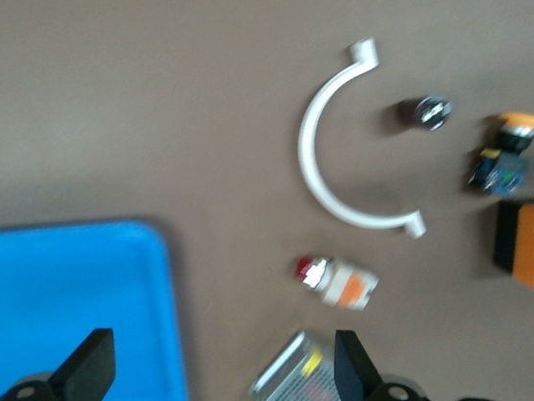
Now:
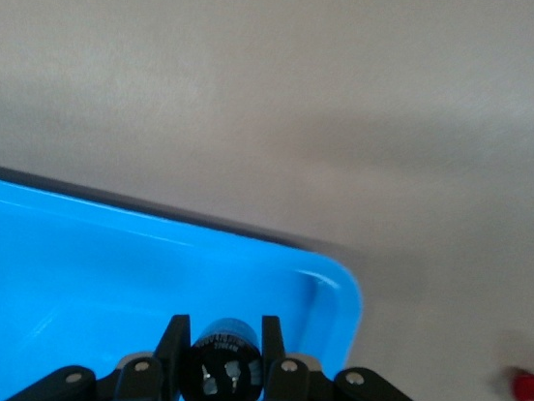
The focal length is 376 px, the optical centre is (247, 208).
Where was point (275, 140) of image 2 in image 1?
[81, 161]
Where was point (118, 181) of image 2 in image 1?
out of view
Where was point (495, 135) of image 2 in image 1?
[211, 115]
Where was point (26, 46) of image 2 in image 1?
out of view
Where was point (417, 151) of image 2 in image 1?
[169, 140]
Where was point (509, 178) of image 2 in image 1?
[232, 138]
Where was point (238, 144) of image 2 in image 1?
[60, 171]
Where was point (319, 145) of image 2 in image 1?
[109, 155]
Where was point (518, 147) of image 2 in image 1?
[228, 118]
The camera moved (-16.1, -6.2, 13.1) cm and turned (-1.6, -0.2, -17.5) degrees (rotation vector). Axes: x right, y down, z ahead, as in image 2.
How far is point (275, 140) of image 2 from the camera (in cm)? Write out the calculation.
Match in image 1: (81, 161)
Lens distortion: small
Corrected for the turn = (81, 161) rotated by (1.6, 0.2, 17.5) degrees = (105, 103)
Disparity in x = 105 − 275 = -170 px
Pixels from centre = 105 − 247 = -142 px
Depth = (focal length × move right − pixels from centre × move ahead) / disparity = (376 × (-16.1) − (-142) × 13.1) / (-170) = (-6053.6 − (-1860.2)) / (-170) = -4193.4 / (-170) = 24.7 cm
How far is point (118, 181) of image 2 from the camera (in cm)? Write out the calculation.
Match in image 1: out of view, so can't triangulate
Depth ≈ 25.8 cm
